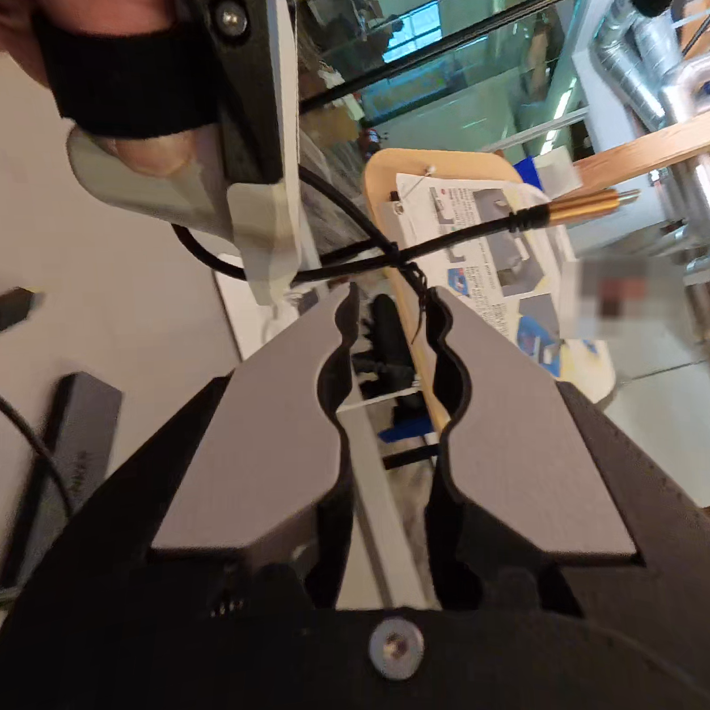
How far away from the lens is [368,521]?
62.0cm

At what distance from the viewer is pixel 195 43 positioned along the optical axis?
101mm

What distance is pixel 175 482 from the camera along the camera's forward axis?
0.249 feet

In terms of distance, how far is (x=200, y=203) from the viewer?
13.0 centimetres

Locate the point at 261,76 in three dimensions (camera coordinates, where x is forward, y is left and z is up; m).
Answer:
(0.097, 0.019, 0.060)

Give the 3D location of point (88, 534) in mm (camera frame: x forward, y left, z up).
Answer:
(70, 37, -25)

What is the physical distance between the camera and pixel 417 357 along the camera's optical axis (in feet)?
1.380

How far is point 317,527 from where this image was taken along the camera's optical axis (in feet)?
0.236

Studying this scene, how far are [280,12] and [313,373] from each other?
0.081 meters

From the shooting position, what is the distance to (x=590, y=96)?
12.161ft

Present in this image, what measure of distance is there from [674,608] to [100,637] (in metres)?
0.070

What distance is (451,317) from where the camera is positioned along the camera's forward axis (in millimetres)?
113

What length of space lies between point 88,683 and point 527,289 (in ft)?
1.680

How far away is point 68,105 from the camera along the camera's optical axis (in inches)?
4.09

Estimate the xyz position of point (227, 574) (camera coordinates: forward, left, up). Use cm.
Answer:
(6.4, 1.6, -2.9)
